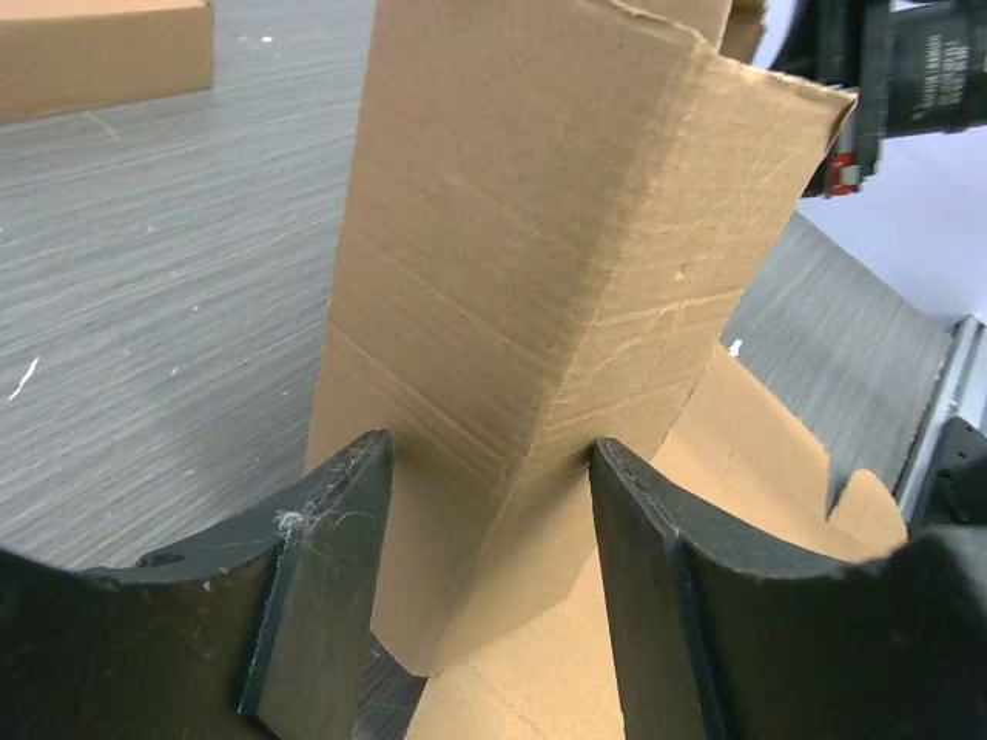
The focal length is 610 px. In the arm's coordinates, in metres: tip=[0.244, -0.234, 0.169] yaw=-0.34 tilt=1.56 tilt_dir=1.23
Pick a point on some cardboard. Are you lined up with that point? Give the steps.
Cardboard: pixel (577, 181)
Where the gripper would land if lowered vertically: (485, 441)
Error right in the image ≈ -0.007 m, after correcting for the viewing angle (in raw pixels, the point is right of the landing spot)
Error up in the image ≈ 0.013 m
Image right, in the arm's axes = (cos(yaw), sin(yaw)) = (cos(-0.34), sin(-0.34)) = (0.943, -0.333)
Image up, in the arm's axes = (-sin(yaw), cos(yaw)) = (0.333, 0.943)
Move = error right × image right + error up × image up = -0.007 × (0.943, -0.333) + 0.013 × (0.333, 0.943) = (-0.002, 0.015) m
New position = tip + move = (0.244, -0.234) + (-0.002, 0.015) = (0.242, -0.219) m
Length of the move = √((-0.002)² + 0.015²) = 0.015 m
Lined up (within 0.02 m)? 0.015 < 0.02, so yes
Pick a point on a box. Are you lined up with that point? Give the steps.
Box: pixel (540, 685)
Where the gripper would land if lowered vertically: (485, 441)
Error right in the image ≈ 0.080 m
Error up in the image ≈ -0.020 m
Image right, in the arm's axes = (cos(yaw), sin(yaw)) = (cos(-0.34), sin(-0.34)) = (0.943, -0.333)
Image up, in the arm's axes = (-sin(yaw), cos(yaw)) = (0.333, 0.943)
Move = error right × image right + error up × image up = 0.080 × (0.943, -0.333) + (-0.020) × (0.333, 0.943) = (0.069, -0.045) m
New position = tip + move = (0.244, -0.234) + (0.069, -0.045) = (0.313, -0.279) m
Length of the move = √(0.069² + (-0.045)²) = 0.082 m
Lined up (within 0.02 m)? 0.082 ≥ 0.02, so no
